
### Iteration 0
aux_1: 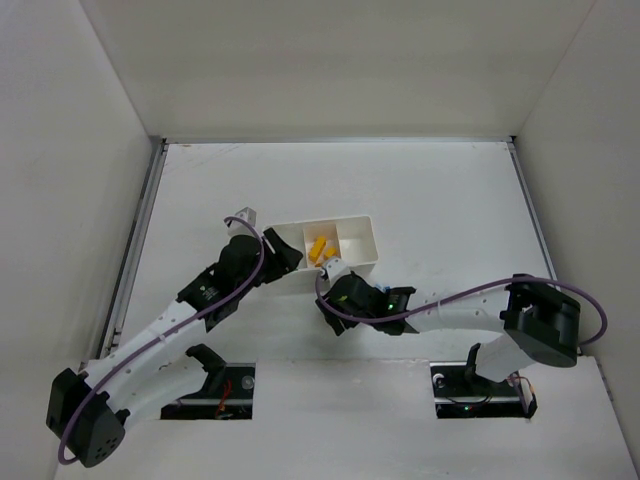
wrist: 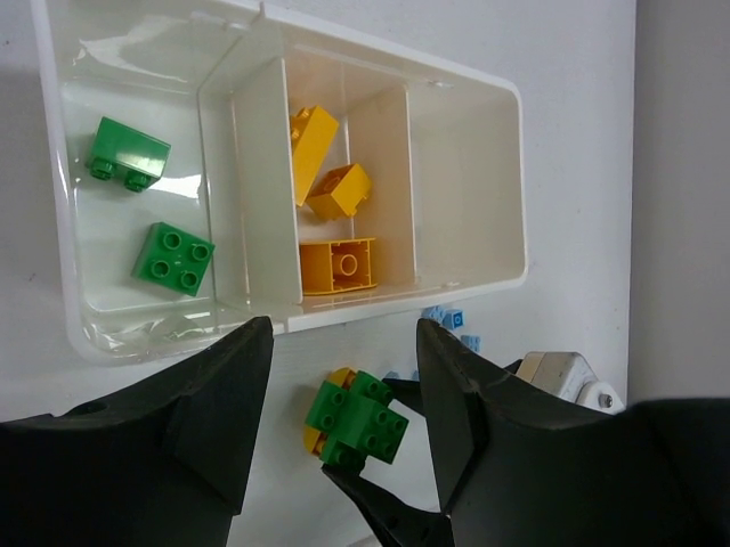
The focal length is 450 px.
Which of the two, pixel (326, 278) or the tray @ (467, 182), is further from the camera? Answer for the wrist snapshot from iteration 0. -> the tray @ (467, 182)
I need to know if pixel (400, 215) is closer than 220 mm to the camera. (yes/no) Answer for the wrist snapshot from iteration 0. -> no

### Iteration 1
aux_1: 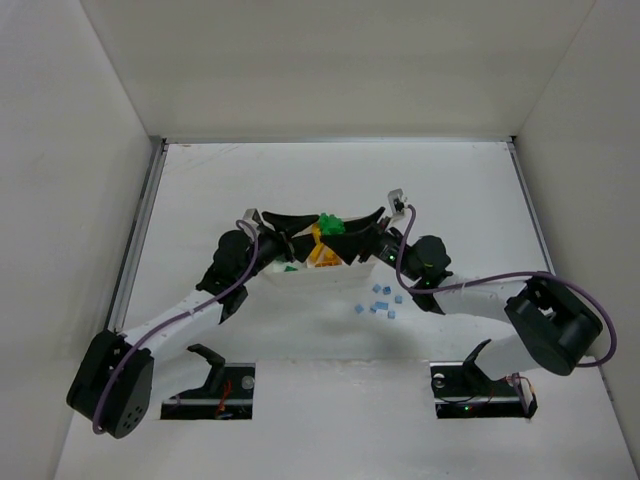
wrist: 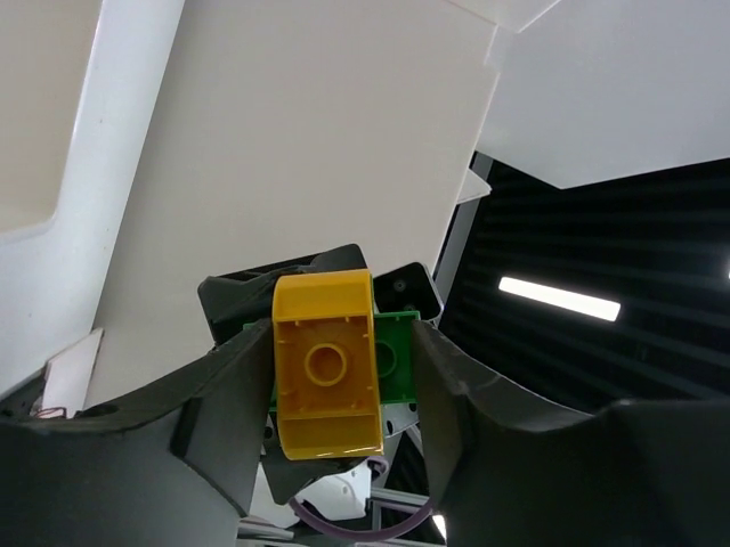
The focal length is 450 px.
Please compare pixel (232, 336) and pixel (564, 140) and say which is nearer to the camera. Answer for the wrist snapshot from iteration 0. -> pixel (232, 336)
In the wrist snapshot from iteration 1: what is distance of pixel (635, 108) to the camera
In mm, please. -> roughly 1005 mm
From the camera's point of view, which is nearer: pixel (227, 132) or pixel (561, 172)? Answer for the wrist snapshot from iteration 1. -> pixel (227, 132)
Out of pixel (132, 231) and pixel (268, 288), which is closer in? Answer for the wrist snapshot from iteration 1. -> pixel (268, 288)
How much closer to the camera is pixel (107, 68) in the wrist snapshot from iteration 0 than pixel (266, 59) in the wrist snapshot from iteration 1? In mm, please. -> 519 mm
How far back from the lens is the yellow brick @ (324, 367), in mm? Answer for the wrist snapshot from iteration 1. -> roughly 143 mm
